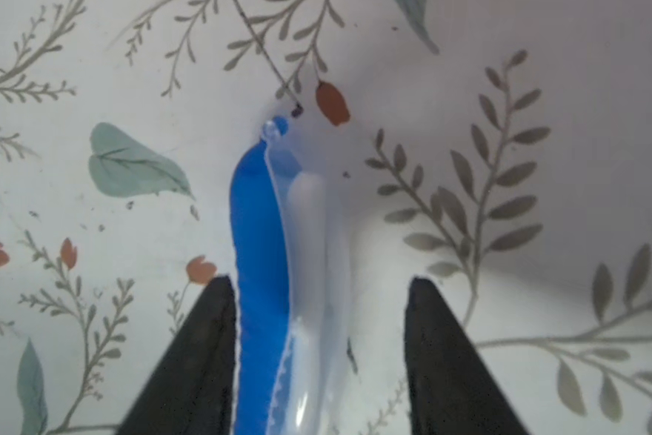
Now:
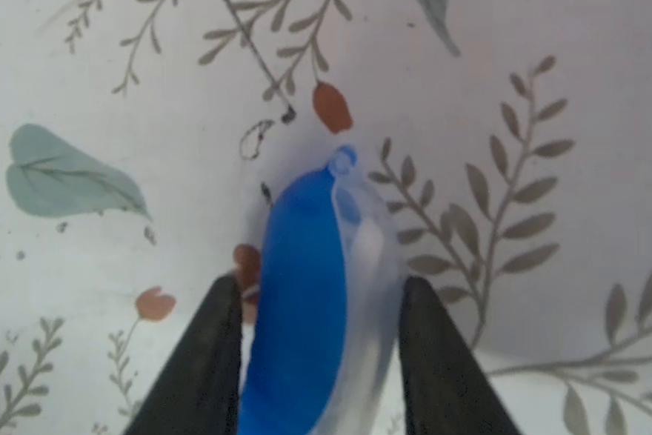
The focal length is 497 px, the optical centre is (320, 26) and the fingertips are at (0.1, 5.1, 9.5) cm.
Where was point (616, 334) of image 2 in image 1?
[604, 313]
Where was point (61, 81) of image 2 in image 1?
[124, 88]
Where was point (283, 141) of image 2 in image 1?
[294, 133]
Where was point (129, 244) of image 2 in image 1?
[179, 220]
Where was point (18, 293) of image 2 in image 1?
[101, 258]
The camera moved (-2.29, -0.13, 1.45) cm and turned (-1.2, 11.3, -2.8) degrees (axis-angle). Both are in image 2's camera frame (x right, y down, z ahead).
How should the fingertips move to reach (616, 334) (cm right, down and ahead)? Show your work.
In image 1: (604, 313)
Lens distortion: small
Corrected for the turn = (604, 313) rotated by (1.2, -11.3, 2.8) degrees = (471, 287)
Disparity in x = 471 - 616 = -145 px
Pixels from centre = 471 - 320 = 151 px
Depth = (focal length * move right - pixels from centre * move ahead) / disparity = (497 * (-2.29) - 151 * 1.45) / (-145) = (-1138.13 - 218.95) / (-145) = -1357.08 / (-145) = 9.4 cm
Right of the camera ≈ 5.6 cm
Down from the camera ≈ 5.4 cm
From the fingertips = (right, down, depth) - fingertips = (5.6, 5.4, 9.4) - (0.1, 5.1, 9.5) = (5.5, 0.3, -0.1) cm
Between the fingers? no
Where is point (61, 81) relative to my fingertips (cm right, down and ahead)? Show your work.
In image 1: (124, 88)
Lens distortion: small
Corrected for the turn = (124, 88) rotated by (1.2, -11.3, 2.8) degrees = (-3, 70)
Disparity in x = -3 - 61 = -64 px
Pixels from centre = -3 - 320 = -323 px
Depth = (focal length * move right - pixels from centre * move ahead) / disparity = (497 * (-2.29) - (-323) * 1.45) / (-64) = (-1138.13 - (-468.35)) / (-64) = -669.78 / (-64) = 10.5 cm
Right of the camera = (x - centre x) * depth / focal length = (61 - 320) * 10.5 / 497 = -5.5 cm
Down from the camera = (y - centre y) * depth / focal length = (81 - 26) * 10.5 / 497 = 1.2 cm
From the fingertips = (right, down, depth) - fingertips = (-5.5, 1.2, 10.5) - (0.1, 5.1, 9.5) = (-5.6, -3.9, 1.0) cm
Between the fingers? no
